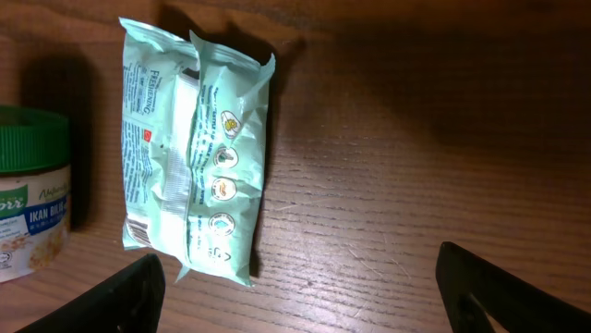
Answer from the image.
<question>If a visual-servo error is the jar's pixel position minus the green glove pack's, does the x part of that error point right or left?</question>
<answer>left</answer>
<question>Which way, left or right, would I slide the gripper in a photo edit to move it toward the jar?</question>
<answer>left</answer>
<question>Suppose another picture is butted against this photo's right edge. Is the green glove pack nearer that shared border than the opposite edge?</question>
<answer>no</answer>
